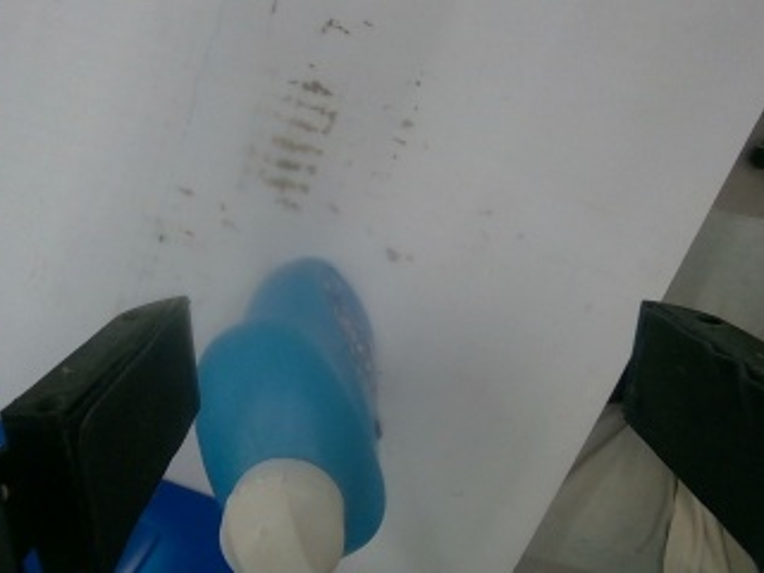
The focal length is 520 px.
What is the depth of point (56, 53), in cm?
28.6
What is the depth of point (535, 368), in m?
0.324
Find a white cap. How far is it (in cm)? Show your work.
Location: (282, 521)
Endpoints: (223, 515), (342, 515)
Apparent size = 342 - 223 = 119 px
True size ~ 3.2 cm
Distance from the camera = focal length * true size / apparent size = 520 * 3.2 / 119 = 14.0 cm
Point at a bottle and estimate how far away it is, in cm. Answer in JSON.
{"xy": [285, 419], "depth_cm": 15.3}
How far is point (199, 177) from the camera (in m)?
0.299
